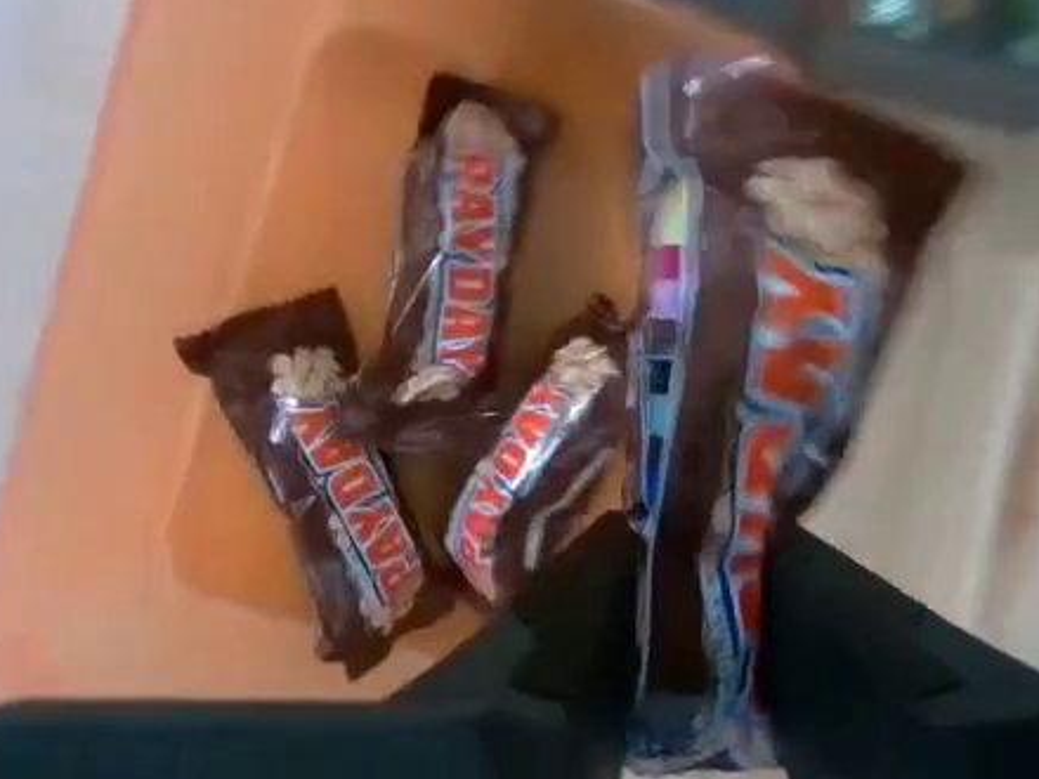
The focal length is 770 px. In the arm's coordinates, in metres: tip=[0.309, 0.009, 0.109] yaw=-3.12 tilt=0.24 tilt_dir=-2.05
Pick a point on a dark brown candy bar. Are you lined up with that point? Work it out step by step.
Dark brown candy bar: pixel (749, 411)
Where the gripper would land: (701, 550)
Error right in the image ≈ 0.001 m
Error up in the image ≈ 0.023 m
Image right, in the arm's axes = (cos(yaw), sin(yaw)) = (cos(-3.12), sin(-3.12)) = (-1.000, -0.022)
Image up, in the arm's axes = (-sin(yaw), cos(yaw)) = (0.022, -1.000)
Move = error right · image right + error up · image up = 0.001 · (-1.000, -0.022) + 0.023 · (0.022, -1.000) = (0.000, -0.023) m
New position = tip + move = (0.309, 0.009) + (0.000, -0.023) = (0.309, -0.014) m
Distance to move = √(0.000² + (-0.023)²) = 0.023 m
Lined up (within 0.02 m)? 0.023 ≥ 0.02, so no
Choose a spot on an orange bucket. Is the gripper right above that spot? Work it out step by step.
Orange bucket: pixel (119, 341)
Where the gripper would land: (701, 550)
Error right in the image ≈ -0.139 m
Error up in the image ≈ 0.026 m
Image right, in the arm's axes = (cos(yaw), sin(yaw)) = (cos(-3.12), sin(-3.12)) = (-1.000, -0.022)
Image up, in the arm's axes = (-sin(yaw), cos(yaw)) = (0.022, -1.000)
Move = error right · image right + error up · image up = -0.139 · (-1.000, -0.022) + 0.026 · (0.022, -1.000) = (0.140, -0.023) m
New position = tip + move = (0.309, 0.009) + (0.140, -0.023) = (0.449, -0.014) m
Distance to move = √(0.140² + (-0.023)²) = 0.142 m
Lined up (within 0.02 m)? 0.142 ≥ 0.02, so no
